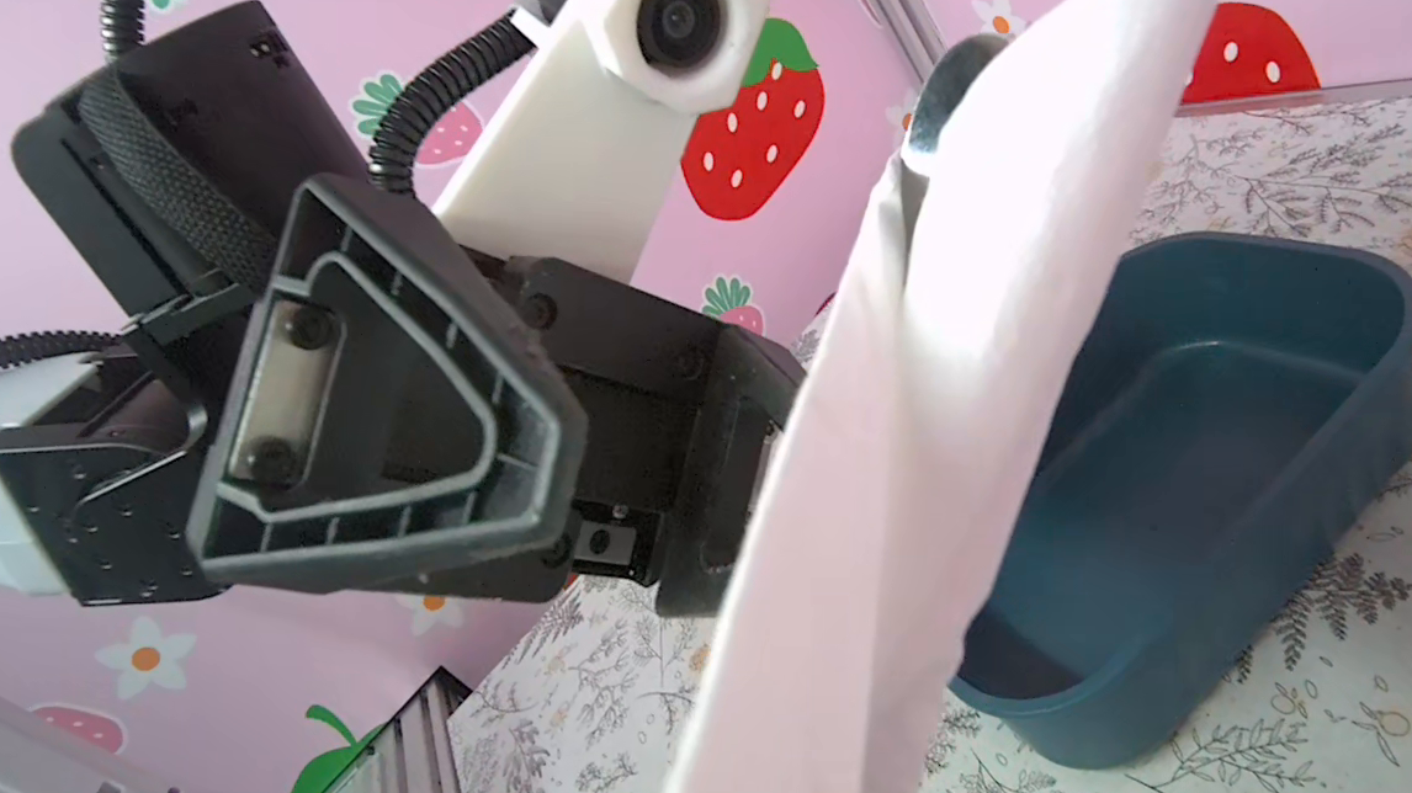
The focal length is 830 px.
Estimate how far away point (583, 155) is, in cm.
15.6
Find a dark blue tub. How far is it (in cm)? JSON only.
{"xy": [1242, 415], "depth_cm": 41.0}
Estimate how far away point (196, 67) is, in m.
0.17
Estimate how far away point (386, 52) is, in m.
0.65
